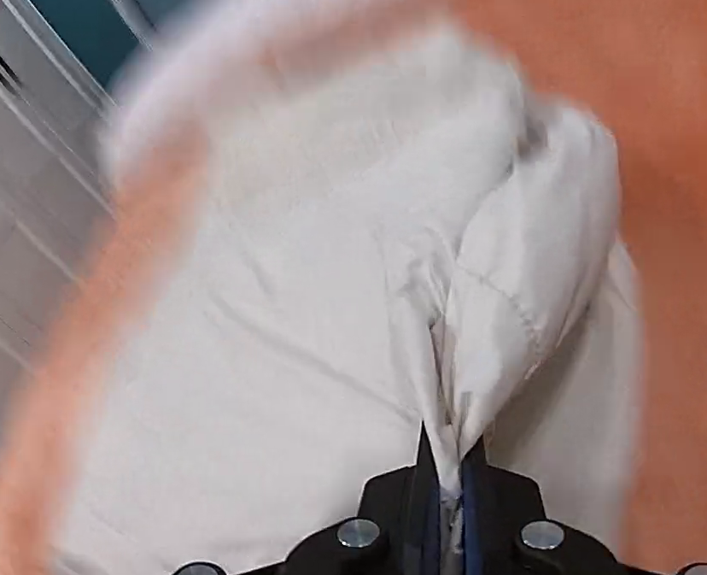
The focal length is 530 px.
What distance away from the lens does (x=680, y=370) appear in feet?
0.638

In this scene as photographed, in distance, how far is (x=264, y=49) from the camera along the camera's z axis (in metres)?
0.951

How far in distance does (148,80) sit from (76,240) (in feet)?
2.977

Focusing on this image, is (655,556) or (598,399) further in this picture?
(598,399)

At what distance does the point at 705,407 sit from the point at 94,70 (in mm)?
2506

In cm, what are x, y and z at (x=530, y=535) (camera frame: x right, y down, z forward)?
(2.8, 4.2, 7.8)

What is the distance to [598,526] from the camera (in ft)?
0.560

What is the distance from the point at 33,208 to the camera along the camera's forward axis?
5.332 ft

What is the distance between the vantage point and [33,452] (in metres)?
0.637

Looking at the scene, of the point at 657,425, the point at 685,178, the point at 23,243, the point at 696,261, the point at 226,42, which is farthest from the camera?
the point at 23,243

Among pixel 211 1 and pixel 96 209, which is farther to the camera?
pixel 96 209

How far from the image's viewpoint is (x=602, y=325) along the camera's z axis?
0.217 meters

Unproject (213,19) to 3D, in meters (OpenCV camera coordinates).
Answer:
(-0.328, -0.573, 1.012)

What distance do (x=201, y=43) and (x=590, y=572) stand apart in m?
1.159

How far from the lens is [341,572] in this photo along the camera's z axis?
7.4cm

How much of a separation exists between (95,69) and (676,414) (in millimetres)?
2495

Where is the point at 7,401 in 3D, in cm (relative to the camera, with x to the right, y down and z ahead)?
(-104.9, 32.1, 128.9)

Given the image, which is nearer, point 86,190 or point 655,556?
point 655,556

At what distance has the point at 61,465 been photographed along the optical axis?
1.782ft

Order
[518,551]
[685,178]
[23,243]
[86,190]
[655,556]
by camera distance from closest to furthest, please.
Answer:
[518,551] → [655,556] → [685,178] → [23,243] → [86,190]

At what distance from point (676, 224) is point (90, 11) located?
2.360m

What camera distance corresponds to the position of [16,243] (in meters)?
1.515

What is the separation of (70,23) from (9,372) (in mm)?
1500
